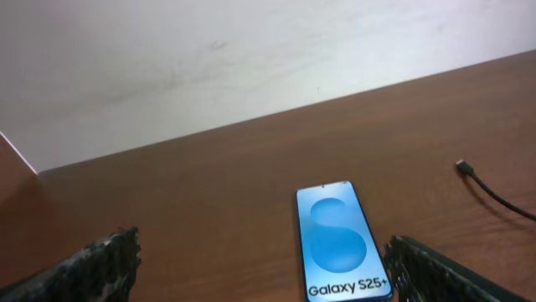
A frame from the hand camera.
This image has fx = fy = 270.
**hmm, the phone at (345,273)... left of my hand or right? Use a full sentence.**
With the gripper as reference, the phone at (345,273) sits to the right.

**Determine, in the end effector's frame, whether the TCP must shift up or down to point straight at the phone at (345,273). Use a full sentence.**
In the end effector's frame, pointing straight at the phone at (345,273) requires the gripper to move down.

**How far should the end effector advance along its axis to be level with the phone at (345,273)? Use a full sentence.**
The remaining forward travel before the fingers are even with the phone at (345,273) is 10 centimeters.

